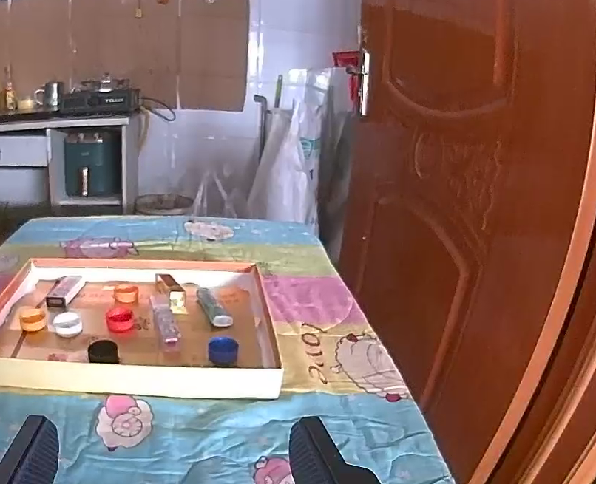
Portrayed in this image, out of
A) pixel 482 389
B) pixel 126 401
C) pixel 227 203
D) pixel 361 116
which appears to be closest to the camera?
pixel 126 401

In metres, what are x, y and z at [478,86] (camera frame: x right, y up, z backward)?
(0.319, 0.266, -0.707)

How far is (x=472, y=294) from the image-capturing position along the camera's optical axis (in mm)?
740

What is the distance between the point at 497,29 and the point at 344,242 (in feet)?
2.72

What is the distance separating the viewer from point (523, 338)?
1.977 feet

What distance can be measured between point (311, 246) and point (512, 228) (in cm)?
33.8

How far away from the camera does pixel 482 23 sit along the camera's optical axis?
0.67 metres

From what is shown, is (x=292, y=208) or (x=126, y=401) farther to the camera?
(x=292, y=208)

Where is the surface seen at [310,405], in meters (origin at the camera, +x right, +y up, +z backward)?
(0.015, -0.143, -0.390)

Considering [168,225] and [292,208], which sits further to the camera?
[292,208]

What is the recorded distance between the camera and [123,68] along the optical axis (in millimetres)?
2061

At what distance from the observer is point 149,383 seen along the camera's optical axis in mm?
359

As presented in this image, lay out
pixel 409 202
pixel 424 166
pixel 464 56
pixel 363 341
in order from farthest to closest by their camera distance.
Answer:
pixel 409 202, pixel 424 166, pixel 464 56, pixel 363 341

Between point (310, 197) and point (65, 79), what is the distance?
139.3cm

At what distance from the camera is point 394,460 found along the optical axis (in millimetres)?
340

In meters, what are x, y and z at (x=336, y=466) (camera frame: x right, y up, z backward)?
(0.010, -0.048, -0.092)

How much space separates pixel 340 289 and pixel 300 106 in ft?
3.62

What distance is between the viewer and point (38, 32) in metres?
1.89

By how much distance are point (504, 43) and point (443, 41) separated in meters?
0.19

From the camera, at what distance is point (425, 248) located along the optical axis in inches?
35.61

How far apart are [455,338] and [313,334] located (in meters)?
0.39

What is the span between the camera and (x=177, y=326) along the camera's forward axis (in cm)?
43.5
